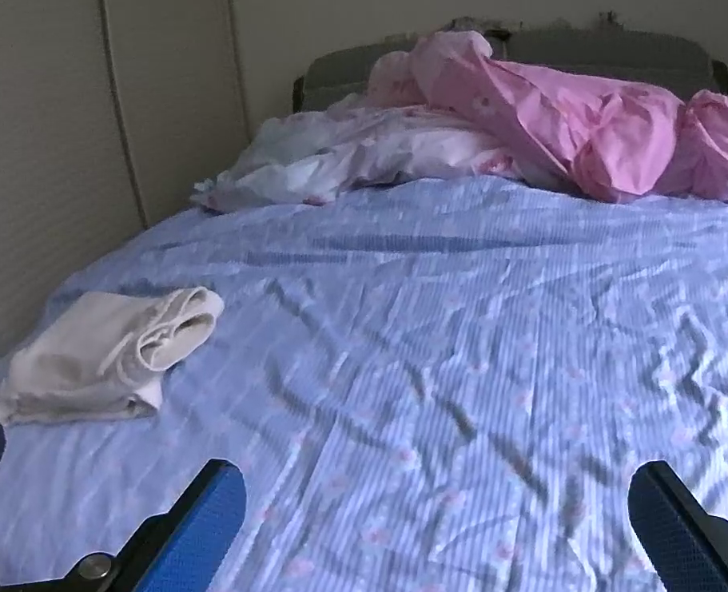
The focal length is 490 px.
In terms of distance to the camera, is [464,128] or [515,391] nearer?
[515,391]

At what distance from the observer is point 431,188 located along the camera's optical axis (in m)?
0.915

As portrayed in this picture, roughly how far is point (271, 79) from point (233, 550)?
2450 millimetres

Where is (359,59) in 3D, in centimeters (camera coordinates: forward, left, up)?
(203.0, 5.1, 105.8)

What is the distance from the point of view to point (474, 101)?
0.932m

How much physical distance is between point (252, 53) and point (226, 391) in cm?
231.4

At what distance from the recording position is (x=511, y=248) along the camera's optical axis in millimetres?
727

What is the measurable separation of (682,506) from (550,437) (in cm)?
34.3

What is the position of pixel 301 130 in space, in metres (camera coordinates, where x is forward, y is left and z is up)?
(1.227, 0.171, 0.428)

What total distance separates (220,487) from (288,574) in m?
0.293

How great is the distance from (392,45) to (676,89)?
124.0 cm

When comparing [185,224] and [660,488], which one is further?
[185,224]

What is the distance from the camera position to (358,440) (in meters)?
0.435

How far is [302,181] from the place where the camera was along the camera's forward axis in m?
1.064

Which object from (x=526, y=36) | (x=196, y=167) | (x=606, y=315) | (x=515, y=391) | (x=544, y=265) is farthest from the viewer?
(x=196, y=167)

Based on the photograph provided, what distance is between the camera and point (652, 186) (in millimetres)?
907

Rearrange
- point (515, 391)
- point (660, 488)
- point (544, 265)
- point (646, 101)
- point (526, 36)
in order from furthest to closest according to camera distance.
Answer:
point (526, 36), point (646, 101), point (544, 265), point (515, 391), point (660, 488)

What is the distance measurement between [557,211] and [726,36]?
180.0 centimetres

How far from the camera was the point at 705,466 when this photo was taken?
1.050 ft

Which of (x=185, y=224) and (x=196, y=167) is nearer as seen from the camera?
(x=185, y=224)

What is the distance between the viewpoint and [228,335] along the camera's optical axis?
2.089ft

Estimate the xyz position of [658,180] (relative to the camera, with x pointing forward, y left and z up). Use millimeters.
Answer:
(900, -624, 258)

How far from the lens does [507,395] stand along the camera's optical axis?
0.449 metres
